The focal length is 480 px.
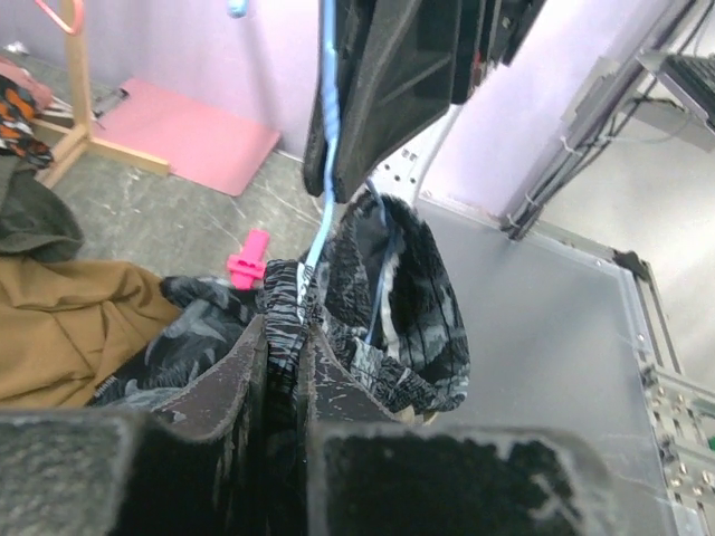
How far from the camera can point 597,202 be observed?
1067mm

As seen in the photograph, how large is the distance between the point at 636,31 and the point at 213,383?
0.812 m

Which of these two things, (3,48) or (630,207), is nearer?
(3,48)

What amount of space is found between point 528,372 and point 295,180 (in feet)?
1.555

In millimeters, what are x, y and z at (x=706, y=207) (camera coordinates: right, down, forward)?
(708, -124, 1051)

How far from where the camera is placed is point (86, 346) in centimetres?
49.2

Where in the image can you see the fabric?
(408,290)

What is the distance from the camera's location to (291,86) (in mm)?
845

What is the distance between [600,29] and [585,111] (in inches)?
4.40

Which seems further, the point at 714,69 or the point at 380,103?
the point at 714,69

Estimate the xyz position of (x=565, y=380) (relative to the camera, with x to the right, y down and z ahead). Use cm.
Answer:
(29.1, 15.9, 70.8)

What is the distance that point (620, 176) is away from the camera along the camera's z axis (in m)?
1.025

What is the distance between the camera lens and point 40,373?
450 millimetres

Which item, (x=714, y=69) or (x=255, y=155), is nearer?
(x=714, y=69)

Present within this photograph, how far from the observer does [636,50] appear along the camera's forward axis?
0.687 metres

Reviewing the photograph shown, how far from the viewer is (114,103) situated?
810mm

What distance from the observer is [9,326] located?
0.458 metres

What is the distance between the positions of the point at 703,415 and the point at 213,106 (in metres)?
0.947
